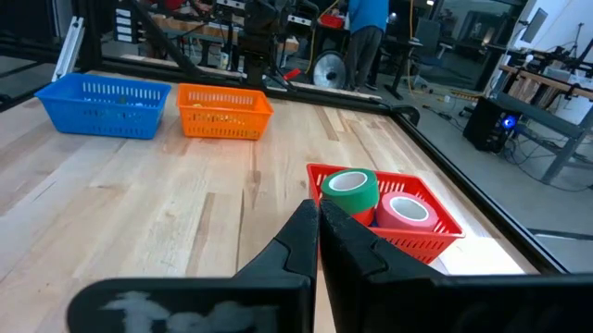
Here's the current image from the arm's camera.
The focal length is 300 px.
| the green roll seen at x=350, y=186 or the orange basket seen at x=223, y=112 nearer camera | The green roll |
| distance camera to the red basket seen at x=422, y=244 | 11.9 inches |
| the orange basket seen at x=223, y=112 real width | 5.4 inches |
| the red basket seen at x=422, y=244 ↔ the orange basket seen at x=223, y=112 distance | 13.0 inches |
